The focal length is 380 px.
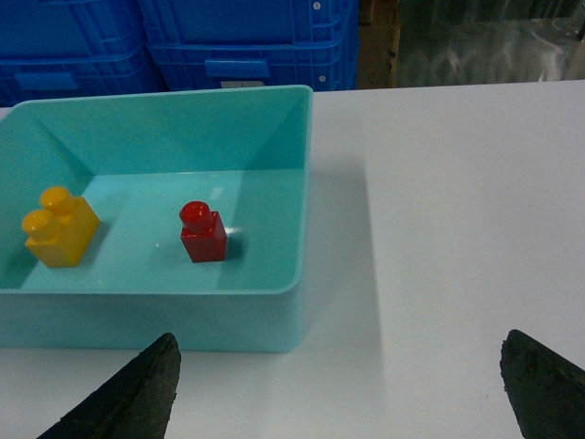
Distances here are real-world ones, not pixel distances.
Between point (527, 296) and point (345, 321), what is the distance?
0.155m

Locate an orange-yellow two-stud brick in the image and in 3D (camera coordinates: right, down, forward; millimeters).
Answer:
(59, 227), at (-214, 7, 349)

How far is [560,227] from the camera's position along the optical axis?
1.167 ft

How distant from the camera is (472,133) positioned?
461mm

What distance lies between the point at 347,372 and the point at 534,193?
0.279m

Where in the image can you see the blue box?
(277,305)

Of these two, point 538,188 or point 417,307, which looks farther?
point 538,188

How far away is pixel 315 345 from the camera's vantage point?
0.290 m

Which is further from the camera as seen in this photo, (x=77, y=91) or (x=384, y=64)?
(x=384, y=64)

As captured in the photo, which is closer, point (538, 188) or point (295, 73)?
point (538, 188)

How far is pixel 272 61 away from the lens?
0.597 metres

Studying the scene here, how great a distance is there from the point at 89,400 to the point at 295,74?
60.1cm

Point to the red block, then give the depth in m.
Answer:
(202, 234), 0.332 m

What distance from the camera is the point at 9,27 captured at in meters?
0.604

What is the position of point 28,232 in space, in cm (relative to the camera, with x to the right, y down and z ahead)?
(-23.5, 1.2, 33.8)

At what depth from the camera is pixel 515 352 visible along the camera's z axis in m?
0.089

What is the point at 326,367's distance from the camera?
11.00 inches

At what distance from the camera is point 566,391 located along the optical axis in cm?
7.3

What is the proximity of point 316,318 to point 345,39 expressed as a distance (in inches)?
17.74

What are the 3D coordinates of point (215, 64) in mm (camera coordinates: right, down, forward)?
(-124, -249, 614)
